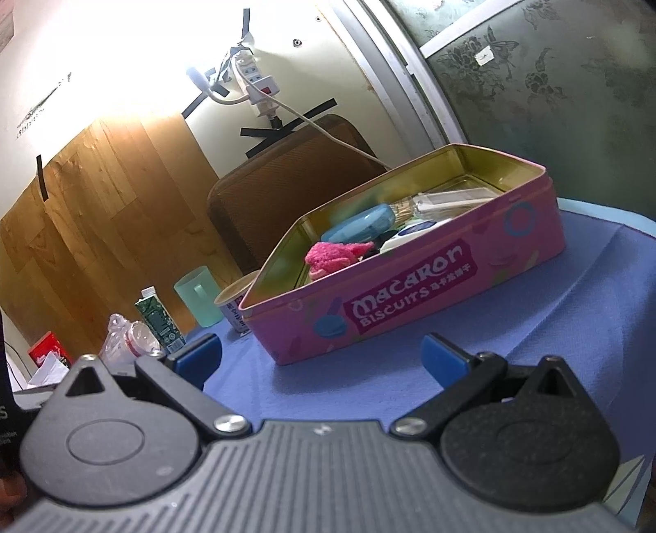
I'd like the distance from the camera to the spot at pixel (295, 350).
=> 268 millimeters
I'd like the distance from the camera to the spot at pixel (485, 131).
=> 421 millimeters
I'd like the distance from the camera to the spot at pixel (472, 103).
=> 407 millimeters
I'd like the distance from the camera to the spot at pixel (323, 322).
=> 248 millimeters
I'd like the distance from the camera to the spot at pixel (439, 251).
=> 207 millimeters
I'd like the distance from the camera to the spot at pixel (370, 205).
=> 506 millimeters
